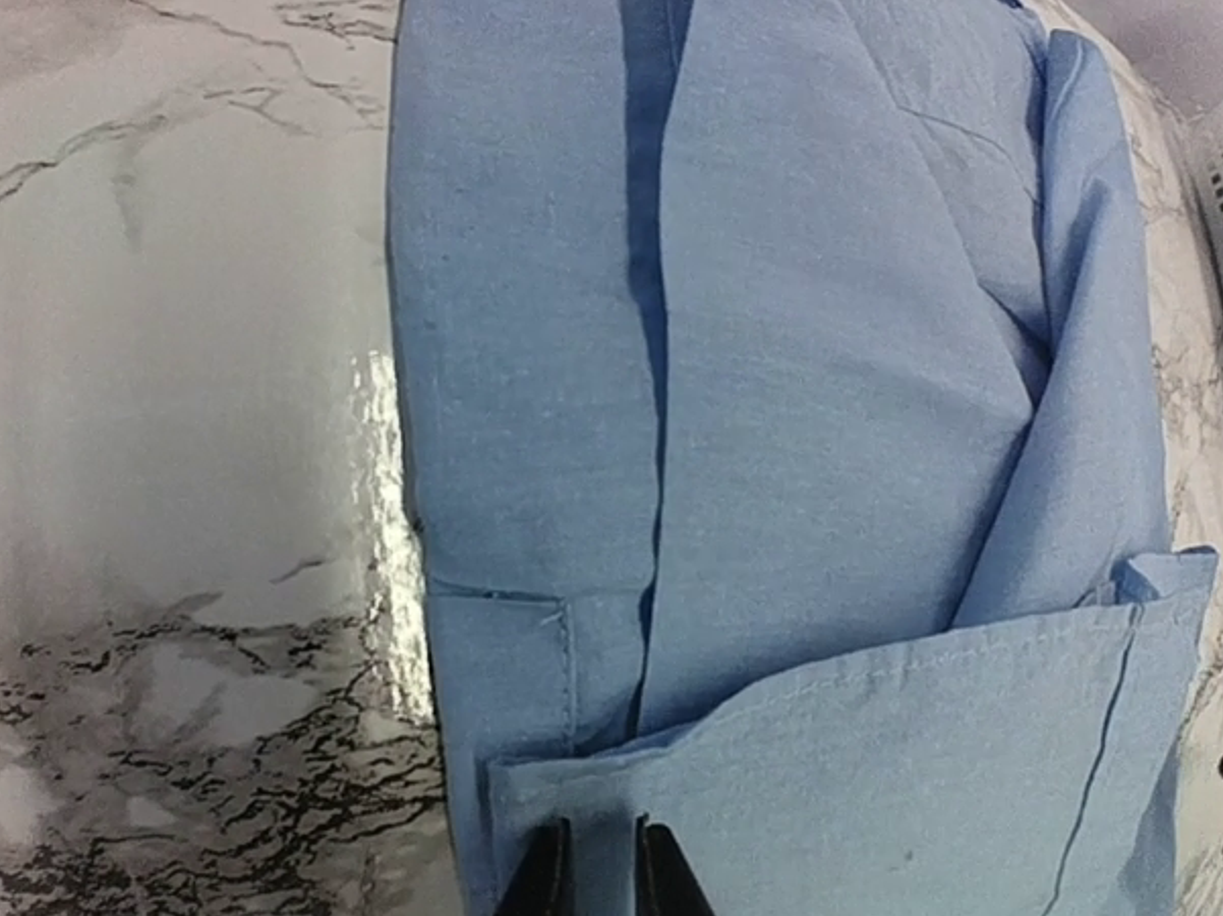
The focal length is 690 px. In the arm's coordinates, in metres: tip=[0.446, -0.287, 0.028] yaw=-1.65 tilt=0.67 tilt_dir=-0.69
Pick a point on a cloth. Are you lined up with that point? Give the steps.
Cloth: pixel (770, 310)
Going straight down, the gripper lands at: (597, 848)
Gap right in the picture ≈ 0.032 m
Gap up in the picture ≈ 0.087 m
Picture right, in the arm's axes = (cos(yaw), sin(yaw)) = (cos(-1.65), sin(-1.65)) = (-0.079, -0.997)
Picture up, in the arm's axes = (-sin(yaw), cos(yaw)) = (0.997, -0.079)
Move = gap right × picture right + gap up × picture up = 0.032 × (-0.079, -0.997) + 0.087 × (0.997, -0.079) = (0.084, -0.039) m
Goal = tip + move = (0.446, -0.287) + (0.084, -0.039) = (0.530, -0.326) m
Length of the move = √(0.084² + (-0.039)²) = 0.093 m
Lined up (within 0.02 m)? 0.093 ≥ 0.02, so no
